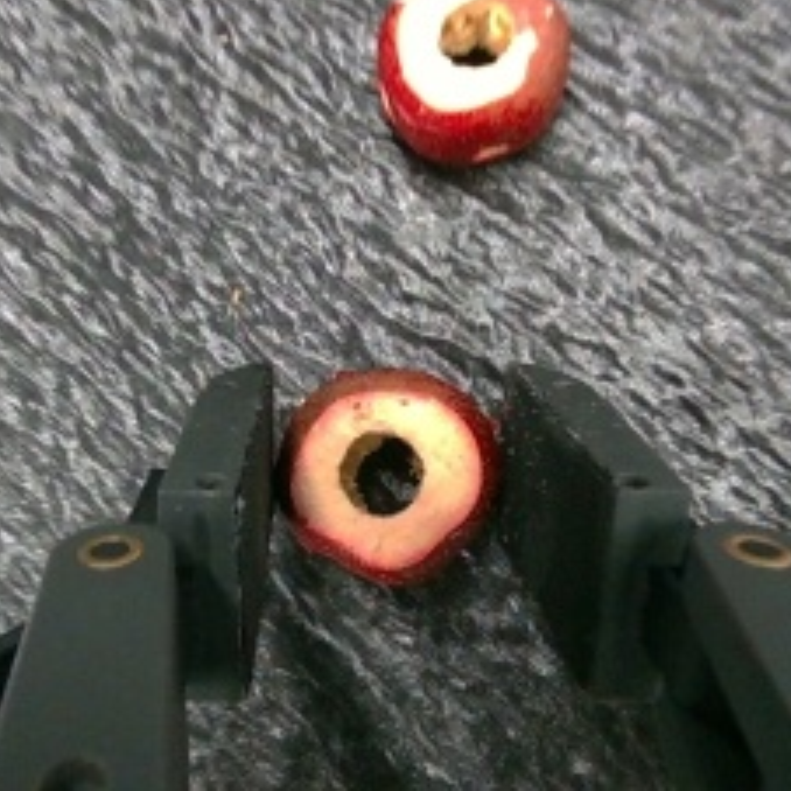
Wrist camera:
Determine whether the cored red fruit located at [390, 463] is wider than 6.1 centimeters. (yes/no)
No.
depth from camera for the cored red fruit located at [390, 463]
9.7 centimeters.
